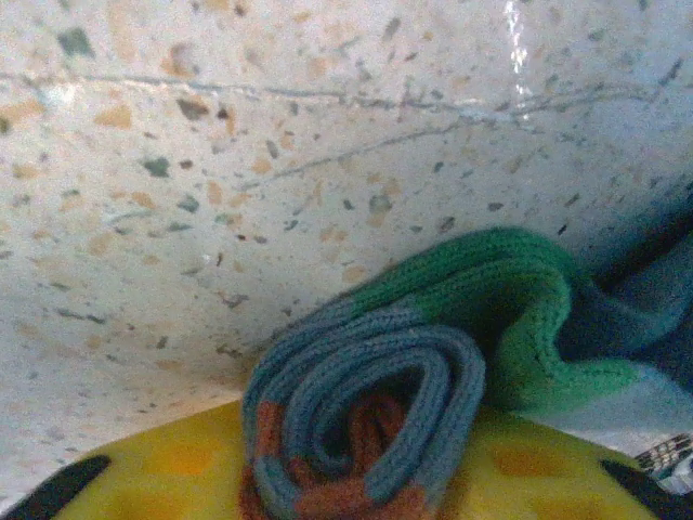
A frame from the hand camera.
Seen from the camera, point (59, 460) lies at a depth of 80 mm.
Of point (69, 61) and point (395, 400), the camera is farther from point (395, 400).
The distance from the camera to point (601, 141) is 70 mm.
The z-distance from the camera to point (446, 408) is 64 mm.
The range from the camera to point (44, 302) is 56 mm.
